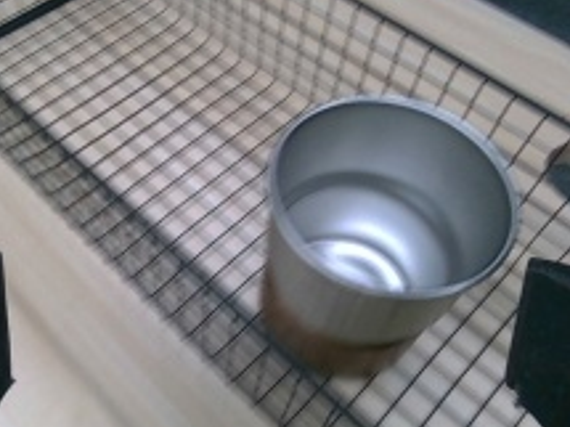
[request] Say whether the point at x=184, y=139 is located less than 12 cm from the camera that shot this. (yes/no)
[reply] no
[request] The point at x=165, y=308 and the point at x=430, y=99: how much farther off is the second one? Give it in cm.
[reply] approx. 9.4 cm
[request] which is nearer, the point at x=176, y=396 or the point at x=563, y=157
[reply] the point at x=176, y=396
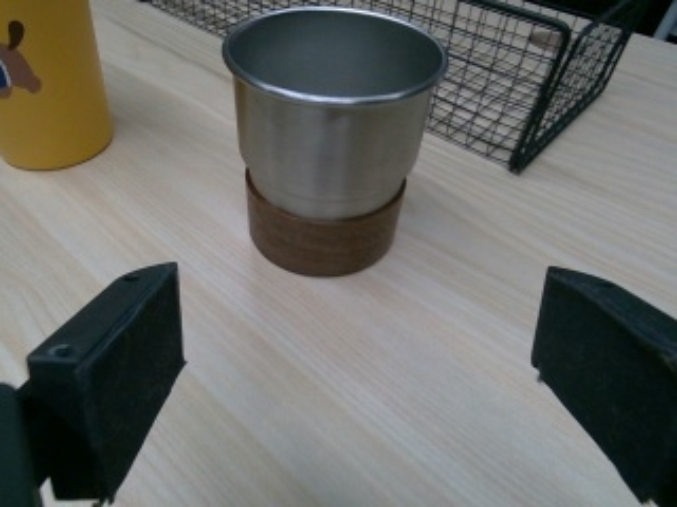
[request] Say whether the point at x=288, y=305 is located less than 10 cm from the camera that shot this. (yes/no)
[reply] no
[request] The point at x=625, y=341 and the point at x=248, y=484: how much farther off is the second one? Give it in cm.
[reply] approx. 6.3 cm
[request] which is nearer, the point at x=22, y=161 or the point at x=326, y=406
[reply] the point at x=326, y=406
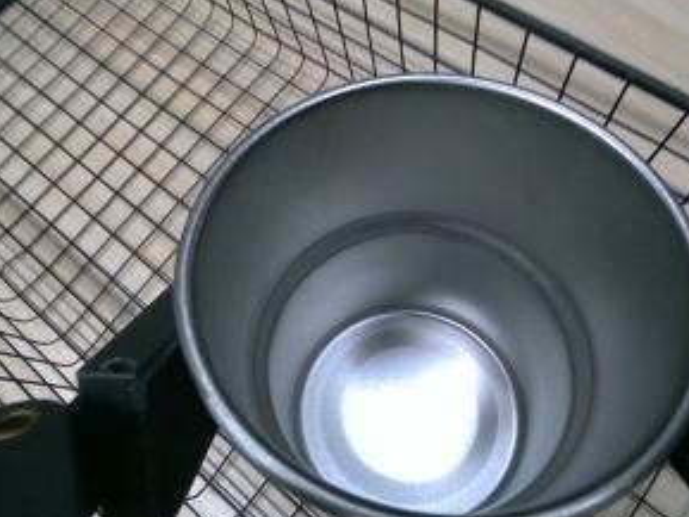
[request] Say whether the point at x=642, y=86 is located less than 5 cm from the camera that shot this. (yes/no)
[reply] no
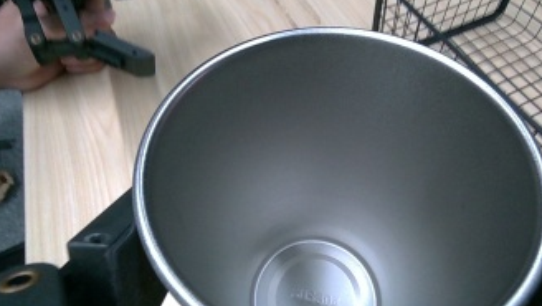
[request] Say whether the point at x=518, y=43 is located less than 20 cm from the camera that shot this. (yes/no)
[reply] no
